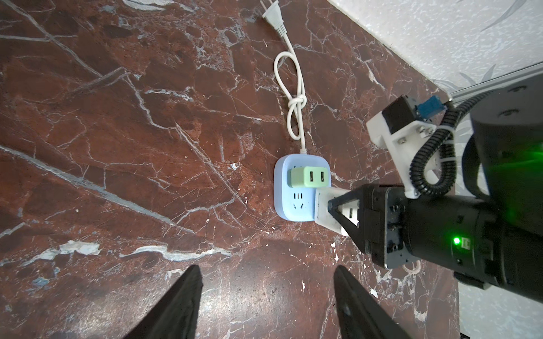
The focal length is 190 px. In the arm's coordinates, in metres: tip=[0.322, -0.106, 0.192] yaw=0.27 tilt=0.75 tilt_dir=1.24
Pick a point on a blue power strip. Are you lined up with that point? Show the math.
Blue power strip: at (293, 200)
Spot straight below the gripper: (203, 227)
Offset right in the picture ≈ 0.118 m
Offset up in the picture ≈ 0.032 m
Picture right, in the arm's axes = (cos(yaw), sin(yaw)) = (cos(0.27), sin(0.27)) = (0.964, 0.267)
Picture up, in the arm's axes = (-sin(yaw), cos(yaw)) = (-0.267, 0.964)
Move = offset right × picture right + offset up × picture up = 0.118 × (0.964, 0.267) + 0.032 × (-0.267, 0.964) = (0.105, 0.062) m
Goal = tip + move = (0.322, -0.106) + (0.105, 0.062) = (0.427, -0.044) m
Length of the move = √(0.105² + 0.062²) = 0.122 m
Lined up (within 0.02 m)? 0.122 ≥ 0.02, so no
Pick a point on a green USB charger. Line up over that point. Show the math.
Green USB charger: at (308, 175)
Spot straight below the gripper: (203, 227)
Offset right in the picture ≈ 0.117 m
Offset up in the picture ≈ 0.063 m
Picture right, in the arm's axes = (cos(yaw), sin(yaw)) = (cos(0.27), sin(0.27)) = (0.964, 0.267)
Picture up, in the arm's axes = (-sin(yaw), cos(yaw)) = (-0.267, 0.964)
Move = offset right × picture right + offset up × picture up = 0.117 × (0.964, 0.267) + 0.063 × (-0.267, 0.964) = (0.096, 0.092) m
Goal = tip + move = (0.322, -0.106) + (0.096, 0.092) = (0.418, -0.014) m
Length of the move = √(0.096² + 0.092²) = 0.133 m
Lined up already (within 0.02 m)? 0.133 ≥ 0.02, so no
